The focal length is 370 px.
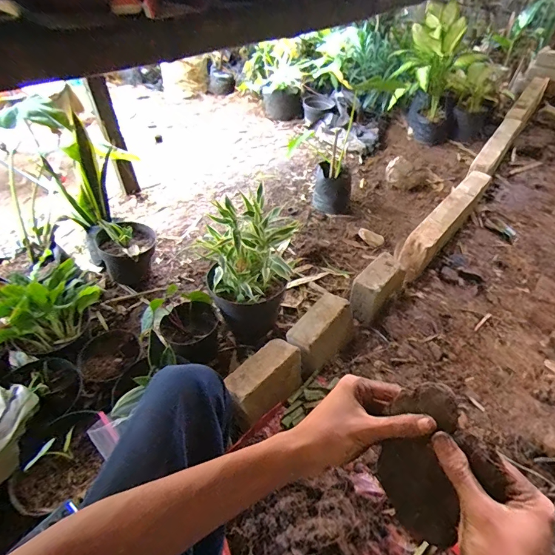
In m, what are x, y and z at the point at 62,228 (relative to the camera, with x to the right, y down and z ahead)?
(-0.759, -0.171, 1.284)

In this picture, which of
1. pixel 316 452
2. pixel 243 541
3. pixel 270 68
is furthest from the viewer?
pixel 270 68

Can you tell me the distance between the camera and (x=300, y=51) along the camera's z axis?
201.5cm

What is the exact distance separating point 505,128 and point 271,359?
1.503 meters

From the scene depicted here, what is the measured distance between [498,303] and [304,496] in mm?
812

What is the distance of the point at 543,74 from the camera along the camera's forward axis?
76.05 inches

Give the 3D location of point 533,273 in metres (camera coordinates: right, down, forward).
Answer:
(0.814, -0.014, 1.173)

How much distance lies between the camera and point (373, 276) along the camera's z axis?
3.212ft

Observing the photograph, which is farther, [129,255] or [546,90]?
[546,90]

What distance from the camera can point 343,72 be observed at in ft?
6.339

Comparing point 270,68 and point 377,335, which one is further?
point 270,68

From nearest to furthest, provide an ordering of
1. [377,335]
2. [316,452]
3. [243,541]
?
[316,452] → [243,541] → [377,335]

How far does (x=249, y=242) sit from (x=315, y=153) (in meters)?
1.097

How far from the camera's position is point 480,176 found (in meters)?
1.309

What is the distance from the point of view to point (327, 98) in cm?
197.5

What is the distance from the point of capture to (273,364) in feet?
2.593

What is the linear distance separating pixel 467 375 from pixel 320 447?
740mm

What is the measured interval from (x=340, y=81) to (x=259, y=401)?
71.21 inches

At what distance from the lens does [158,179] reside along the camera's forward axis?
1645mm

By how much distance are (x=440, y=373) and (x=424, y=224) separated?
0.451 m

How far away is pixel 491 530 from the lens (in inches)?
11.05

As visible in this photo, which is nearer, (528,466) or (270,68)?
(528,466)

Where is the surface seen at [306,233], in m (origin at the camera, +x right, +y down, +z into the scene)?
(0.105, -0.158, 1.324)
